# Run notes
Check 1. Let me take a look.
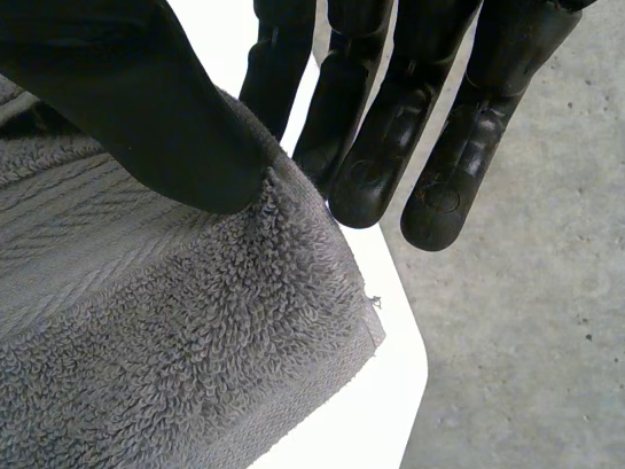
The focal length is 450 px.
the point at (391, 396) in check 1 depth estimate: 52.6cm
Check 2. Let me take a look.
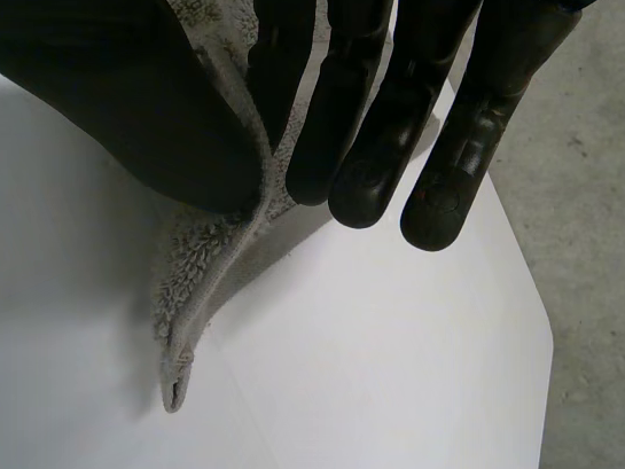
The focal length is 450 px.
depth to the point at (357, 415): 22.1cm
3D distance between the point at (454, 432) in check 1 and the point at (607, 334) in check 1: 27.1cm
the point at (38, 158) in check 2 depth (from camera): 13.3cm
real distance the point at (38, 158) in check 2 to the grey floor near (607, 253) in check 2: 64.8cm
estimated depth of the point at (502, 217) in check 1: 58.7cm
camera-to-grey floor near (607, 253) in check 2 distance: 58.8cm
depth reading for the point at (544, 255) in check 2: 62.6cm
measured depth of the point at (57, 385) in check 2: 11.9cm
